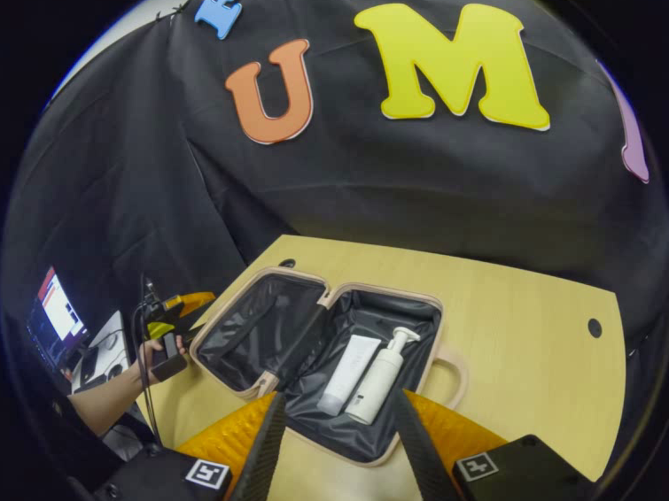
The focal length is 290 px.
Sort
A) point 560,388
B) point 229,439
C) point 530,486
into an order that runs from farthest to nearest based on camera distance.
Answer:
point 560,388 → point 229,439 → point 530,486

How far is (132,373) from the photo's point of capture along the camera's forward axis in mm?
371

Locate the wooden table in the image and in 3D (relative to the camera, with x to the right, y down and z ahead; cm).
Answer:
(531, 339), at (37.9, 17.0, 44.0)

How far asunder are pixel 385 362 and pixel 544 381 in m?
0.296

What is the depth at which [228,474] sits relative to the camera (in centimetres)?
5.5

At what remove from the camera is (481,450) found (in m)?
0.067

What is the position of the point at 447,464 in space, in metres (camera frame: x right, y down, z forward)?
(0.038, 0.074, 0.063)

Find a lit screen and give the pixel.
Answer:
(57,308)

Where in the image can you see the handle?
[449,383]

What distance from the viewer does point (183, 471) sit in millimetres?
50

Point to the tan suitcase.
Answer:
(255, 326)

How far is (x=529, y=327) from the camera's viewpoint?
1.527 ft

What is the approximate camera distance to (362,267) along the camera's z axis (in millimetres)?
740

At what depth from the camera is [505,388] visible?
37.6 centimetres

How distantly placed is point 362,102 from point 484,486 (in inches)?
28.34

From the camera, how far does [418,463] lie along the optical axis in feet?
0.256

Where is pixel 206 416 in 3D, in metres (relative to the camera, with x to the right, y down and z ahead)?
(-0.252, 0.349, 0.432)

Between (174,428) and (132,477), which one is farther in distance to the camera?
(174,428)

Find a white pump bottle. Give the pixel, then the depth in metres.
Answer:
[380,379], 0.409 metres

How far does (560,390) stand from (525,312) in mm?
207

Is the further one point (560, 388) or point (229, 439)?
point (560, 388)
